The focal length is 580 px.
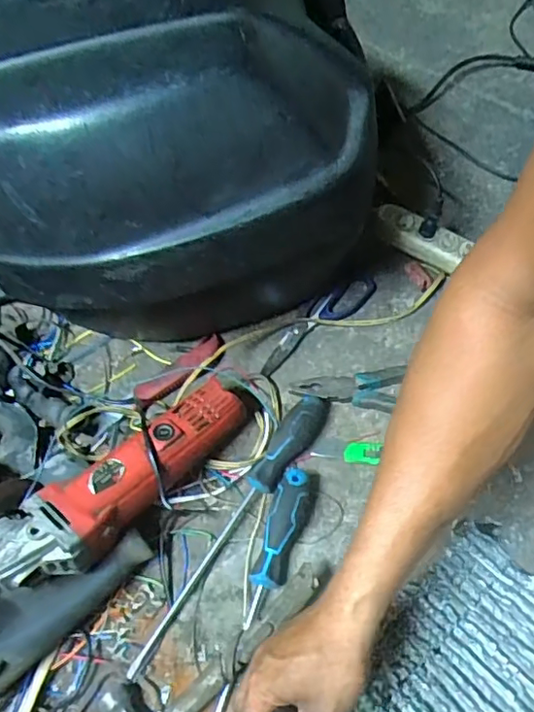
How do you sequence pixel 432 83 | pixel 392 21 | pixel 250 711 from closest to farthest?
pixel 250 711 → pixel 432 83 → pixel 392 21

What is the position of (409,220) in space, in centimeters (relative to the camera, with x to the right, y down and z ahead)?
(17.1, -15.8, 69.3)

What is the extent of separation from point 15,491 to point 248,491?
0.688ft

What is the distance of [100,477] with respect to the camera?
52.4 cm

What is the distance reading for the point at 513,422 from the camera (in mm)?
356

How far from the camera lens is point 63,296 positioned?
54.9cm

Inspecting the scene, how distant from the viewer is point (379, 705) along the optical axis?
435 mm

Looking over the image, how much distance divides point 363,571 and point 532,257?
0.22m

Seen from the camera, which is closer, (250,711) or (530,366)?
(530,366)

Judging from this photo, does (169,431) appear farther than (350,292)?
No

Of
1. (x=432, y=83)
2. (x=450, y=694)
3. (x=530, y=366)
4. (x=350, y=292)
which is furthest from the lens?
(x=432, y=83)

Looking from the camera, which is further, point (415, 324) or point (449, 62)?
point (449, 62)

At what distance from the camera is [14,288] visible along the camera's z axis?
56.2 centimetres

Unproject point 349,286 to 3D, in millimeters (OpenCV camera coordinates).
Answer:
(102, -82, 711)

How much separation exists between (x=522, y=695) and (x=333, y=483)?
0.25 metres

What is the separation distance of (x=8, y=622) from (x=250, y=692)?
0.24m

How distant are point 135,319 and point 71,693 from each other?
35.1cm

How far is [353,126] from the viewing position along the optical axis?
52.4 cm

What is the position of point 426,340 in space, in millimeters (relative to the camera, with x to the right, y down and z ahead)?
(102, -9, 362)

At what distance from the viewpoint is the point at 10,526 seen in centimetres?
50.1

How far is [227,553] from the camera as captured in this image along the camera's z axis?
55.9 cm

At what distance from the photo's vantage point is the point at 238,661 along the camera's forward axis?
0.48m

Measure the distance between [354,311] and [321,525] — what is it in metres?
0.27
